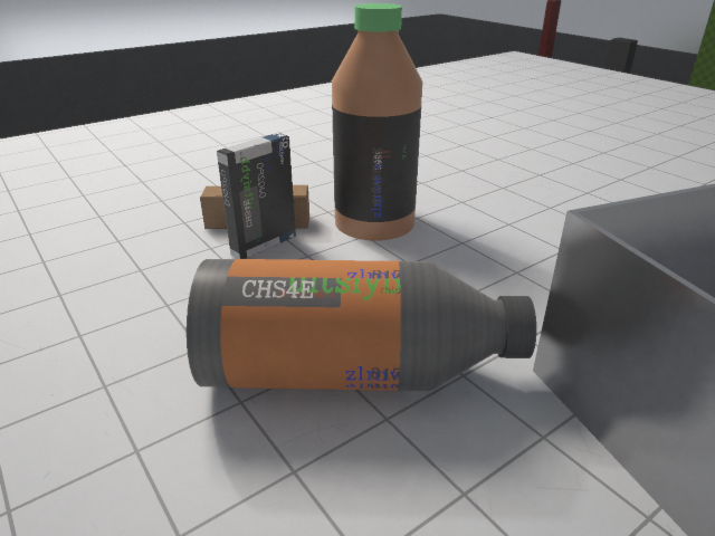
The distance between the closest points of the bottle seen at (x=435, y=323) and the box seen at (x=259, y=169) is 7.9 centimeters.
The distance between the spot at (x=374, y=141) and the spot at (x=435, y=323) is 17.0 centimeters.
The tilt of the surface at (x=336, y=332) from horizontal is 59 deg.
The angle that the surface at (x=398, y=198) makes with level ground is 90 deg.
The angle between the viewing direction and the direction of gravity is 59 deg.
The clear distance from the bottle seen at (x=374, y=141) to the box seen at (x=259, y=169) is 3.3 centimeters.
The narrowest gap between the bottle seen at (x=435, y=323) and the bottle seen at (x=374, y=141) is 11.1 centimeters.
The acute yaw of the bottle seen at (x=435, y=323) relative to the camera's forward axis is 89 deg.
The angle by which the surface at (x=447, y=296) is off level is 38 deg.
